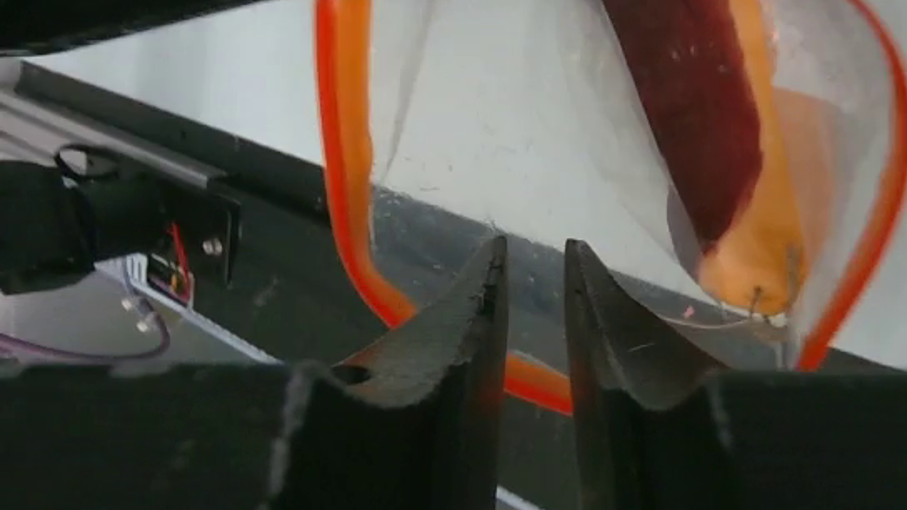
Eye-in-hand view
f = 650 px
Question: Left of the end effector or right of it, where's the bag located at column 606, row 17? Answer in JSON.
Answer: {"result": "right"}

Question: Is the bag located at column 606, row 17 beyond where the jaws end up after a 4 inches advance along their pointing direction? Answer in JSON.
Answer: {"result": true}

